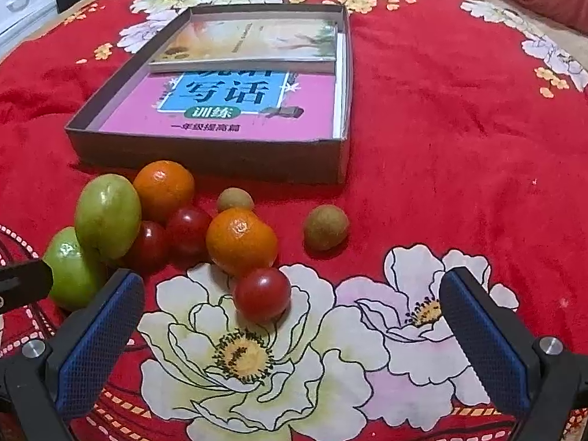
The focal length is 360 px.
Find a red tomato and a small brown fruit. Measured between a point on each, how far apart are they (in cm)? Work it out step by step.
Red tomato: pixel (187, 226), depth ≈ 20.1 cm
Small brown fruit: pixel (328, 223), depth ≈ 19.8 cm
Offset across the image ≈ 8.2 cm
Depth offset = 20.1 − 19.8 = 0.3 cm
Straight-line distance = √(offset across the image² + depth offset²) = √(8.2² + 0.3²) = 8.2 cm
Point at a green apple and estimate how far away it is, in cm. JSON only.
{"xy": [107, 218], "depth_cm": 17.2}
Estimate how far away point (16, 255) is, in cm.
19.8
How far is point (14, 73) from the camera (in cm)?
40.3
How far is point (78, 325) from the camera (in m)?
0.072
